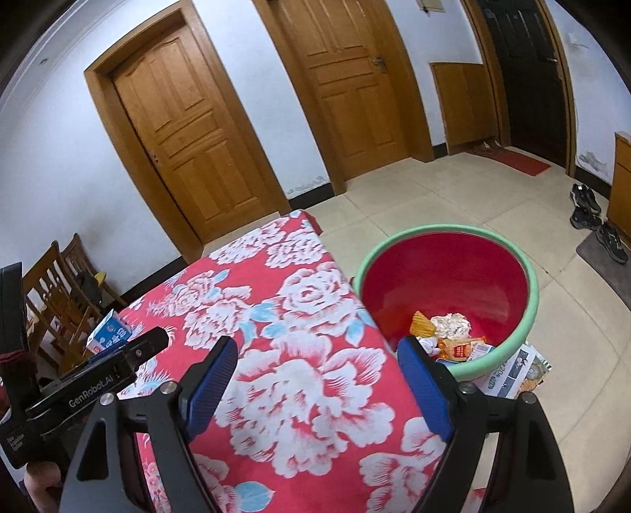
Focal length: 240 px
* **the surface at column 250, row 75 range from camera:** 115.3 cm
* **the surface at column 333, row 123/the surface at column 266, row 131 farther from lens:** the surface at column 333, row 123
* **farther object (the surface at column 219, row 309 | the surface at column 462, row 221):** the surface at column 462, row 221
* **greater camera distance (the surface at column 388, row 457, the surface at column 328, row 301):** the surface at column 328, row 301
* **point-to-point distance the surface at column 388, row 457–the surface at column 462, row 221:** 129.8 cm
